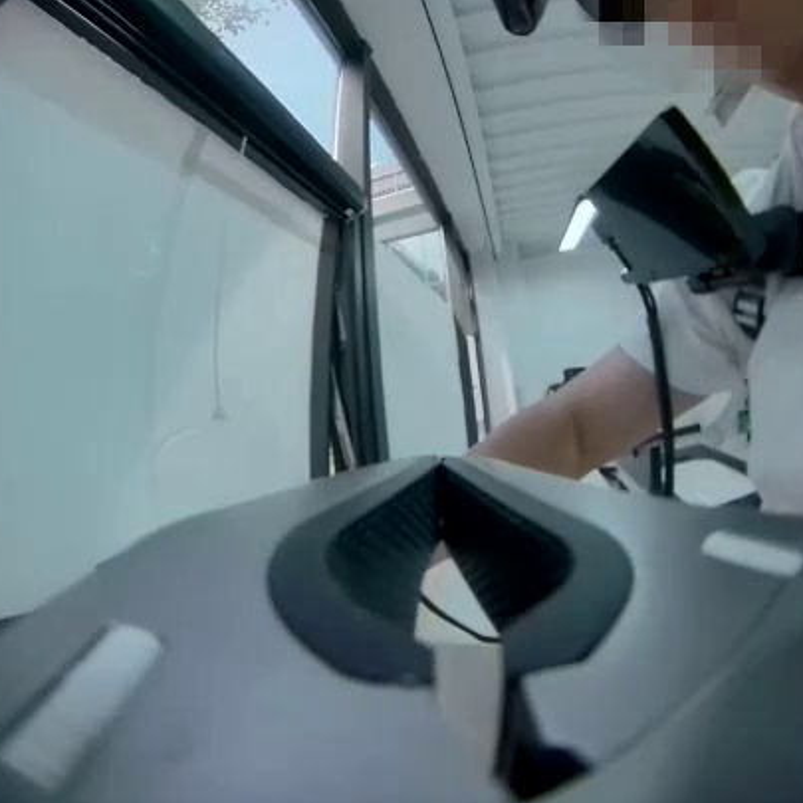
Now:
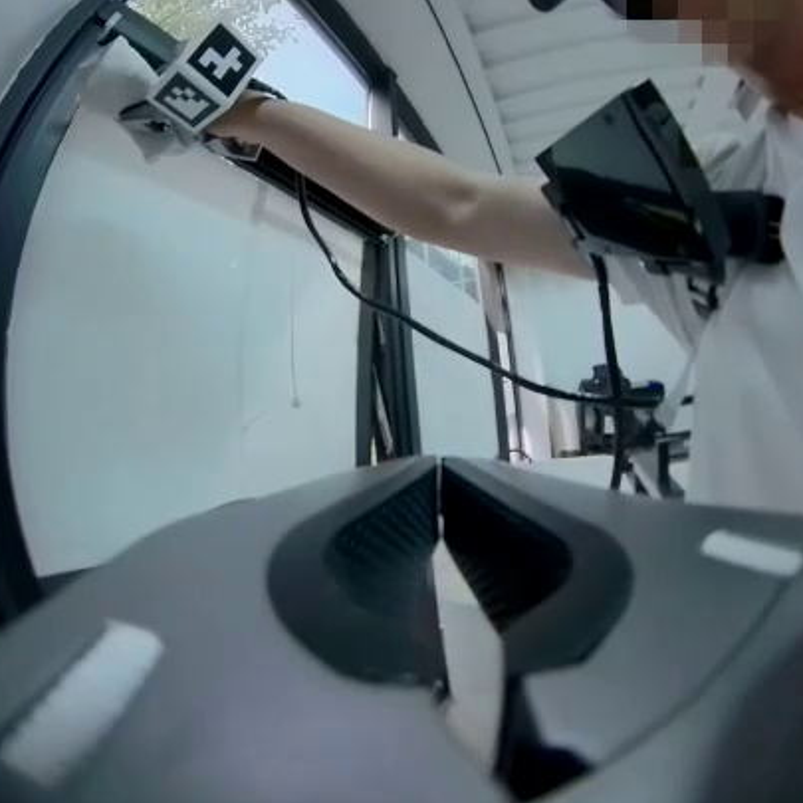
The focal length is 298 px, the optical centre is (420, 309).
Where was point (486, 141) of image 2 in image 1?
[462, 133]
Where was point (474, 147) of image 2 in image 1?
[449, 138]
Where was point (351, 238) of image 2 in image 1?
[309, 211]
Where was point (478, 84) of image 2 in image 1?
[458, 70]
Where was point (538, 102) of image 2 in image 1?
[517, 95]
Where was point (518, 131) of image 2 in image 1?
[495, 126]
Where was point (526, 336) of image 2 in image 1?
[494, 340]
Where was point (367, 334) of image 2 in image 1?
[325, 329]
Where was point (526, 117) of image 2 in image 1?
[505, 112]
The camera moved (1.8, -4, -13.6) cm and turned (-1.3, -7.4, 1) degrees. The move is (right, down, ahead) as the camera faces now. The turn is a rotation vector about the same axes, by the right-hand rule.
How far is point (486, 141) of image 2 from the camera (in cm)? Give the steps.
Match in image 1: (462, 133)
Lens distortion: too large to triangulate
Depth by eye ≈ 152.0 cm
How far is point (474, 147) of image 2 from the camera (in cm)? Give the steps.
Match in image 1: (449, 138)
Lens distortion: too large to triangulate
Depth by eye ≈ 155.2 cm
